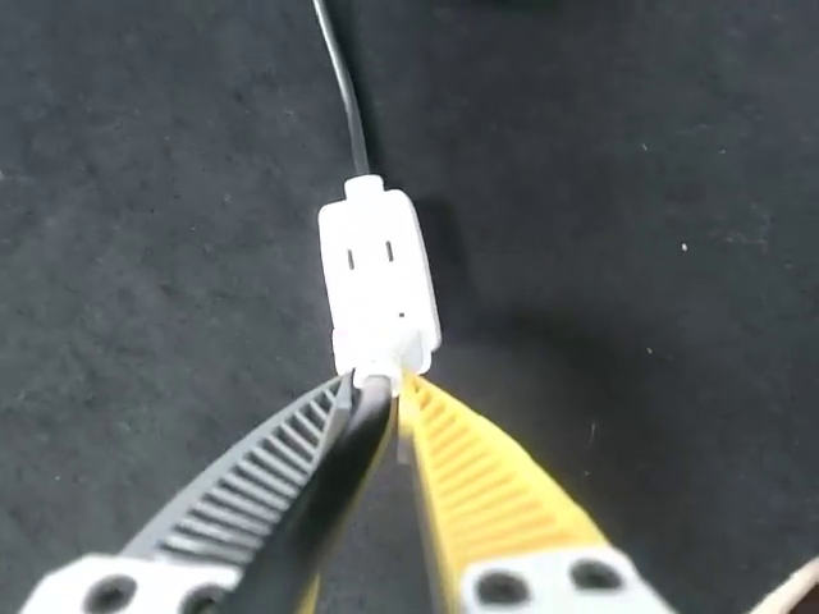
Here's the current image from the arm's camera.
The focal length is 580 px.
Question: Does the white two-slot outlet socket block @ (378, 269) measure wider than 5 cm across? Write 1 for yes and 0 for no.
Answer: 0

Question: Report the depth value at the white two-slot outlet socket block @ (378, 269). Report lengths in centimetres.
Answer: Its depth is about 16.1 cm.

